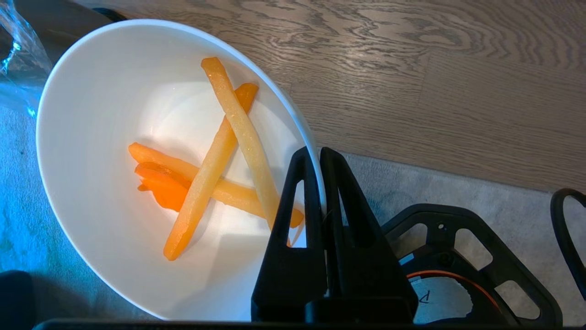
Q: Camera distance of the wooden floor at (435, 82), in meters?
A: In this image, the depth of the wooden floor at (435, 82) is roughly 0.670m.
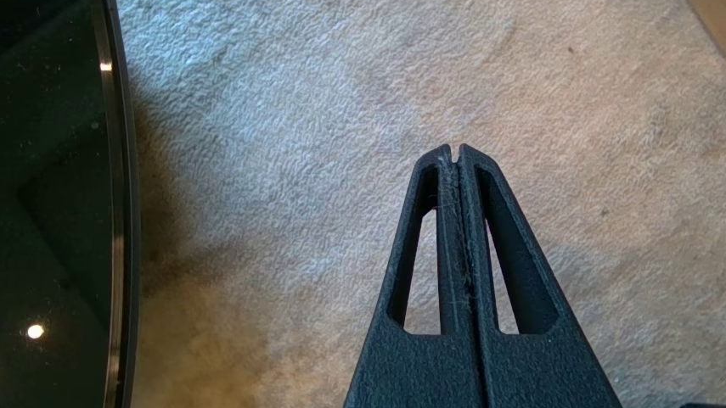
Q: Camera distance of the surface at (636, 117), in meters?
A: In this image, the depth of the surface at (636, 117) is roughly 0.612m.
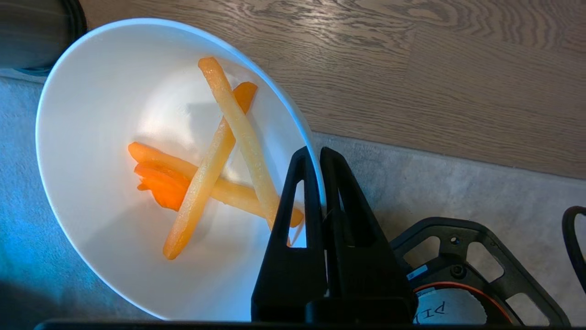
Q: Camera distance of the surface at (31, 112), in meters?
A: In this image, the depth of the surface at (31, 112) is roughly 0.679m.
